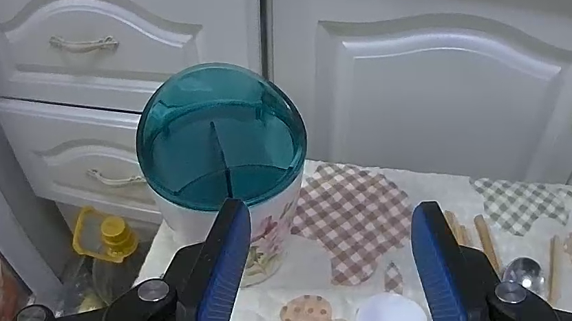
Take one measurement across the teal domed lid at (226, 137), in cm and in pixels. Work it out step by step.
Real span ≈ 12.1 cm
Opposite edges: (136, 137), (305, 137)
Span in pixels = 305 − 136 = 169 px
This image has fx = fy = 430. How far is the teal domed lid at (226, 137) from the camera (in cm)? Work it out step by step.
Distance from the camera = focal length × real span / span in pixels = 430 × 12.1 / 169 = 30.8 cm
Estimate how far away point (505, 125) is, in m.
0.508
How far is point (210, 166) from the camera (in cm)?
31.3
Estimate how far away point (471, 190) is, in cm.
42.5
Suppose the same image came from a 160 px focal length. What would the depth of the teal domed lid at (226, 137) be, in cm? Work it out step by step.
Distance from the camera = focal length × real span / span in pixels = 160 × 12.1 / 169 = 11.5 cm
